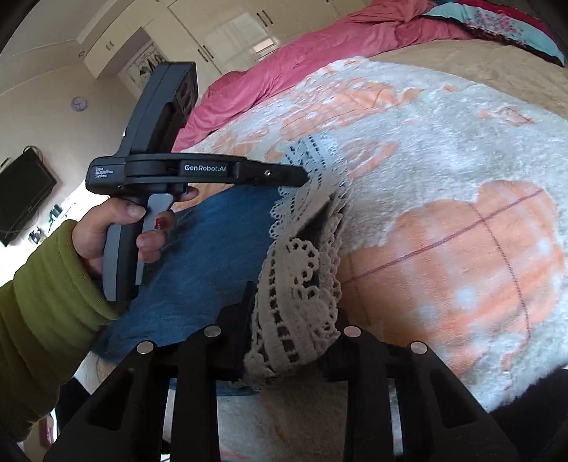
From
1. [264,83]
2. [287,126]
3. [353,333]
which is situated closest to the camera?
[353,333]

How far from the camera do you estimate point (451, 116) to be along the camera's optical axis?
0.139 m

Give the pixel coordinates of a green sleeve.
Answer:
(42, 307)

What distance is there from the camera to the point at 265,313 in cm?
8.0

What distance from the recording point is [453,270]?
0.252 feet

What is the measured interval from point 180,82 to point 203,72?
2.662 m

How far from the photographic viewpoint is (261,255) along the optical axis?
15.5 cm

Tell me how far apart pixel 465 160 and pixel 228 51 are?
272.3 cm

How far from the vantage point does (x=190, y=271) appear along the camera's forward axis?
0.188 m

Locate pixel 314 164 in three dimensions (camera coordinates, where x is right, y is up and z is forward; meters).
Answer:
(0.025, 0.054, 0.178)

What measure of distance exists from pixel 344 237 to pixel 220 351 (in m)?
0.088

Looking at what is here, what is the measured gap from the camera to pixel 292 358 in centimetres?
6.8

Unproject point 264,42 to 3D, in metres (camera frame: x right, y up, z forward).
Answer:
(-0.210, 2.088, 1.830)

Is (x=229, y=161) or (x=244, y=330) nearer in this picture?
(x=244, y=330)

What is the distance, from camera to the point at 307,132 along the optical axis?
27.2 centimetres

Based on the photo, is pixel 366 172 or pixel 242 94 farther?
pixel 242 94

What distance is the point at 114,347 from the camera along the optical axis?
18.0cm

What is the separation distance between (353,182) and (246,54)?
8.712 feet
